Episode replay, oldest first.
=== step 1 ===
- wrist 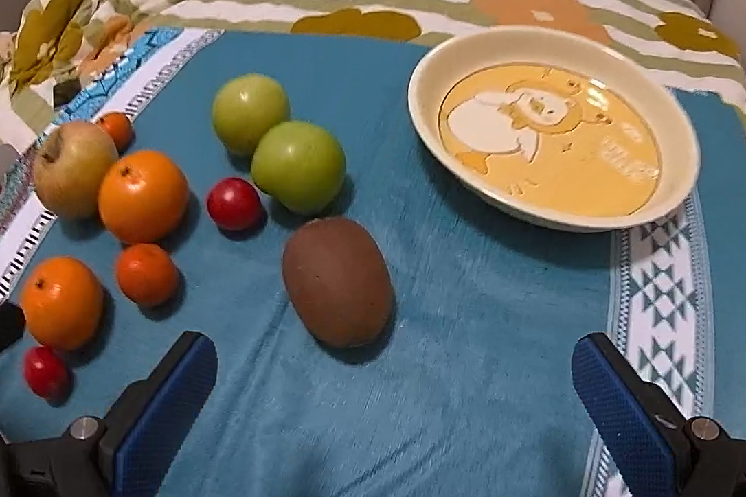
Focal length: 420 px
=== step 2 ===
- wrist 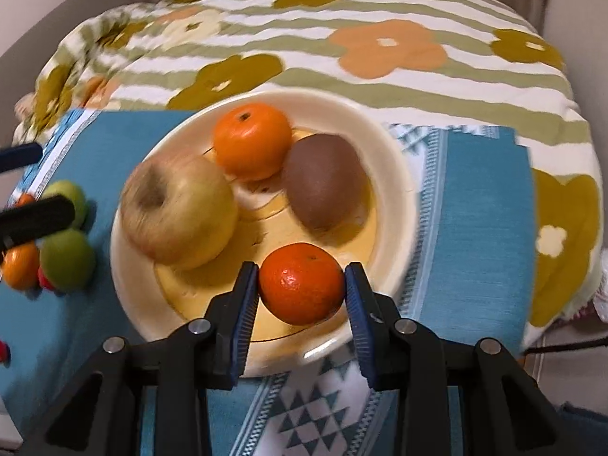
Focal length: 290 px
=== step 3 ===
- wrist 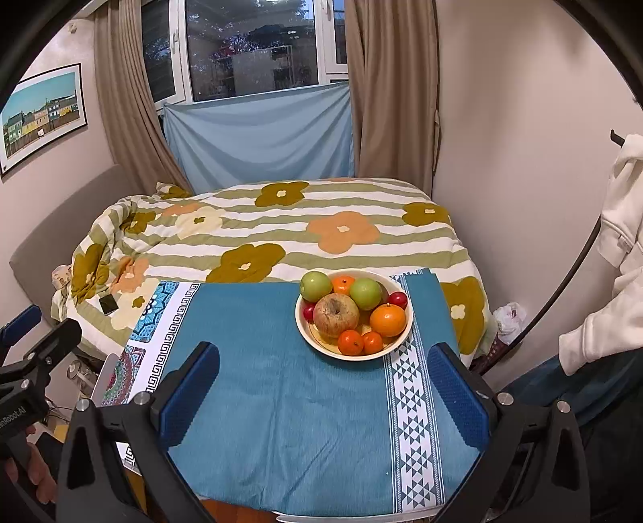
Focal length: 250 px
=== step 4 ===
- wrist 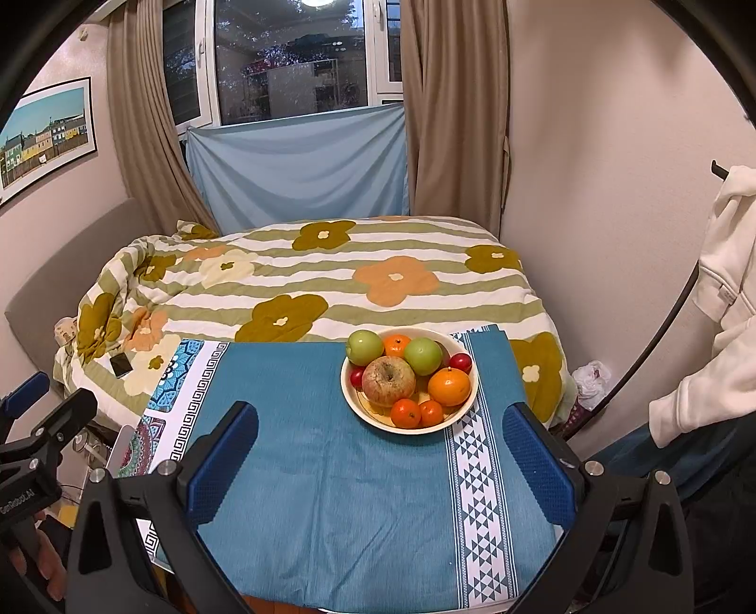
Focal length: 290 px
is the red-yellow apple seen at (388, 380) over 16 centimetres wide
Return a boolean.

false

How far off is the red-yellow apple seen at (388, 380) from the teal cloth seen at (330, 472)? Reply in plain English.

14.5 centimetres

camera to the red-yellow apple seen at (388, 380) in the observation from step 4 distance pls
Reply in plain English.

Its depth is about 37.5 centimetres.

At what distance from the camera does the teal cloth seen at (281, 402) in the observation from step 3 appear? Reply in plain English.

Roughly 33.0 centimetres from the viewpoint.

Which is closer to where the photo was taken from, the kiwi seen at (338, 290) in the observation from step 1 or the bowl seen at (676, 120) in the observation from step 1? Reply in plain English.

Closer: the kiwi

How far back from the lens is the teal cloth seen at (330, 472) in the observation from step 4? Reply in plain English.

About 34.0 centimetres.

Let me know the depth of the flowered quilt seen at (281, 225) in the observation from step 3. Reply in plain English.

It's about 102.7 centimetres away.

